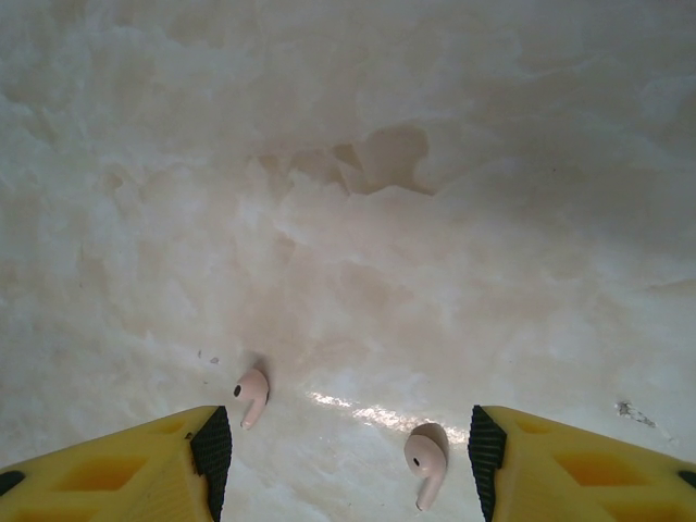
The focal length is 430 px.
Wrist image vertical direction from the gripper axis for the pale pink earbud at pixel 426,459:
down
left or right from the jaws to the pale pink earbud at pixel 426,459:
right
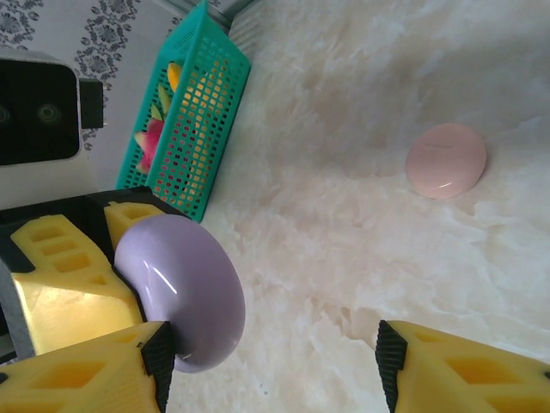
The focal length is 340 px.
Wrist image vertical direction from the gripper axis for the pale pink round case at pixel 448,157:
up
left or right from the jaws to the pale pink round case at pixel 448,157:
right
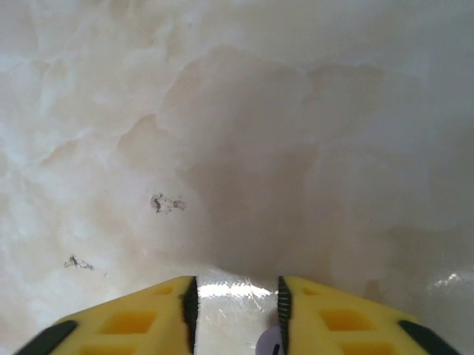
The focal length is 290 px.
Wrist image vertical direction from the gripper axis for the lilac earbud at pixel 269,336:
down
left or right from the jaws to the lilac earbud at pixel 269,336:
right
